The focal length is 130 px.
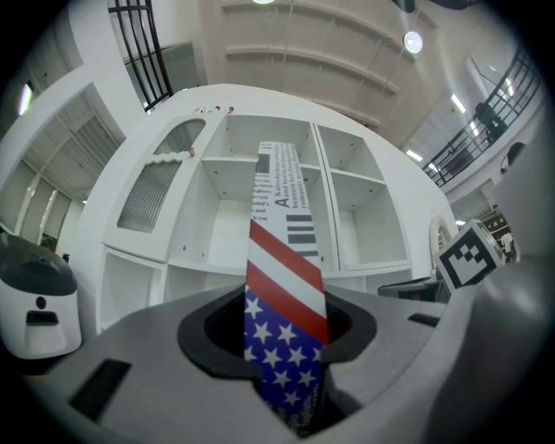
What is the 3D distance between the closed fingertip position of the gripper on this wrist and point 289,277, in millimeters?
29

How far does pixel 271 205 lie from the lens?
0.362 feet

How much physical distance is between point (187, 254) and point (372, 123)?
5.950 meters

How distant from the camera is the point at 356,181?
43.4 centimetres

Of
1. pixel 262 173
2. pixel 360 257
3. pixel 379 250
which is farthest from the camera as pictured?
pixel 360 257

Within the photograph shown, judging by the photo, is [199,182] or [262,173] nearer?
[262,173]

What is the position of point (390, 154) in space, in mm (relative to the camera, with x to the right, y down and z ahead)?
(1133, -657, 1005)

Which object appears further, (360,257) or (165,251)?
(360,257)

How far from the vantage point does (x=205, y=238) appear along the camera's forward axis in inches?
18.05

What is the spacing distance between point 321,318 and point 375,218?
569 mm

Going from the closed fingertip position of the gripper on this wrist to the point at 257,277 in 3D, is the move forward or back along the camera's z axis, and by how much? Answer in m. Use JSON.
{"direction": "back", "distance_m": 0.027}

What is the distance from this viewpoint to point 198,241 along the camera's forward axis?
39.9cm

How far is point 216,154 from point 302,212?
0.524 metres

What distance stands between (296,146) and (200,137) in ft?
1.552

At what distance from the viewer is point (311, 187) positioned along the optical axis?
48.4 cm

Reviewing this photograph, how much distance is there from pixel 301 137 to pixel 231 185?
1.405 ft

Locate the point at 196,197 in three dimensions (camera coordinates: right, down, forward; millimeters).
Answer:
(-256, -71, 370)

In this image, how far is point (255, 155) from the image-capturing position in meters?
0.718

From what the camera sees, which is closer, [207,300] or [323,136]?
[207,300]

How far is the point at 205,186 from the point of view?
1.396 feet

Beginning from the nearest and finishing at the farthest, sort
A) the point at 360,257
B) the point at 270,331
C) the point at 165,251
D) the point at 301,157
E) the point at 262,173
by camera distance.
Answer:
the point at 270,331
the point at 262,173
the point at 165,251
the point at 360,257
the point at 301,157

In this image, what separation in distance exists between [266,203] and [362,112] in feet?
18.066

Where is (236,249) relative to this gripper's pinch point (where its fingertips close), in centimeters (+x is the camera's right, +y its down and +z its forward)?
(-17.9, 6.7, 40.6)

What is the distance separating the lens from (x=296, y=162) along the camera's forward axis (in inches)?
5.50

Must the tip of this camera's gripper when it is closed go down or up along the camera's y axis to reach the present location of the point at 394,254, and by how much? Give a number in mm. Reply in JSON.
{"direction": "down", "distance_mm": 70}

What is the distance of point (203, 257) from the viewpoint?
43.8cm

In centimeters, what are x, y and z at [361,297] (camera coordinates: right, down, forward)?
(5.5, 5.1, 7.1)
